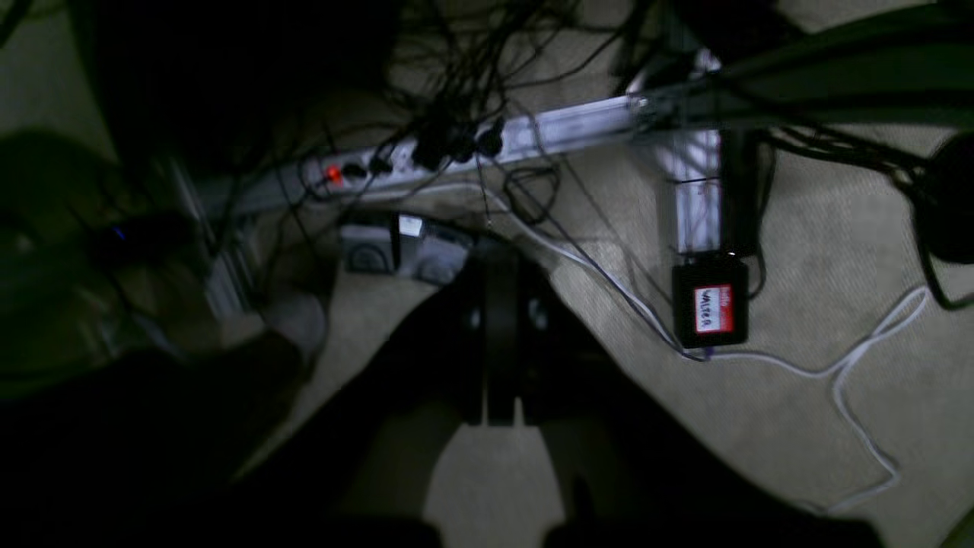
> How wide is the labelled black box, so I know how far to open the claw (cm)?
10.6
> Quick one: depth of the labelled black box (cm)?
61.6
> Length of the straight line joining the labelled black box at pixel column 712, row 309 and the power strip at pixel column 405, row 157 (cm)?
50.4
